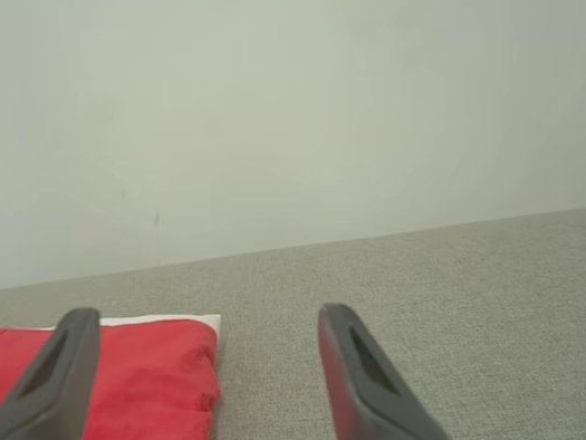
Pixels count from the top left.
<question>Which has more distance from the camera: the point at (583, 324) or the point at (146, 187)?</question>
<answer>The point at (146, 187)</answer>
<question>I'd like the distance from the camera to the point at (530, 6).</question>
<answer>0.609 meters</answer>
<question>Work out how far the point at (146, 187) is from the point at (538, 156).</question>
<answer>0.442 meters</answer>
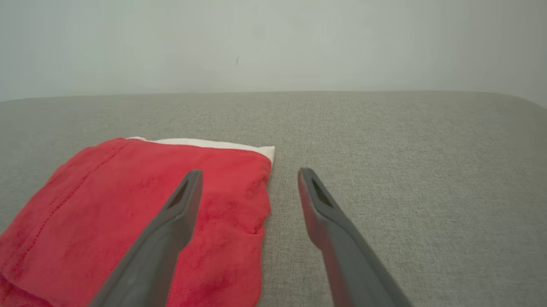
<question>Which has more distance from the camera: the point at (167, 278) or the point at (444, 65)?</question>
<answer>The point at (444, 65)</answer>
<question>I'd like the distance from the camera to the point at (423, 21).</question>
<answer>0.437 meters</answer>
<question>Work out how far the point at (294, 119) is from the point at (290, 141).</question>
<answer>0.048 meters</answer>
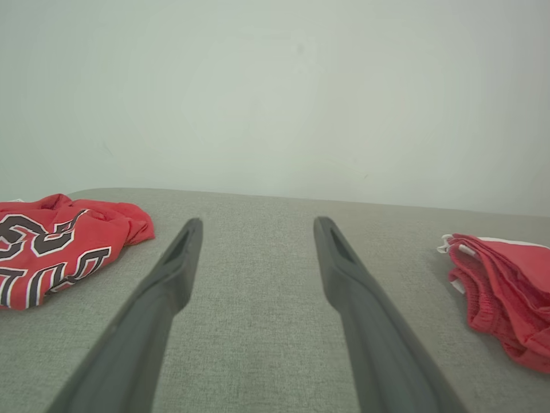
<question>I'd like the distance from the camera to the point at (93, 94).</question>
<answer>0.536 meters</answer>
<question>Work out how far the point at (105, 240) is from the point at (50, 179).</question>
<answer>0.489 meters</answer>
